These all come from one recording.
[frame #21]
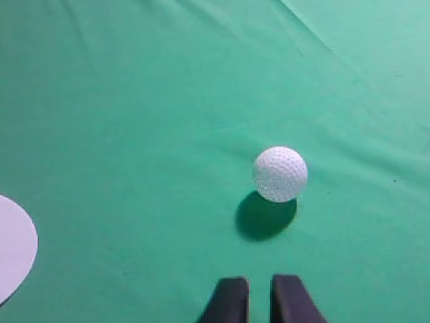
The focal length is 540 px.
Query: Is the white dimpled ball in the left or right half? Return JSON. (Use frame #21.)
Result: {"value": "right"}
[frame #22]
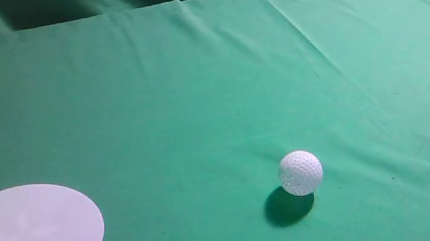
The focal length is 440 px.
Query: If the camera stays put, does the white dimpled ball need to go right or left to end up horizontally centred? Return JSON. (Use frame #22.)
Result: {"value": "left"}
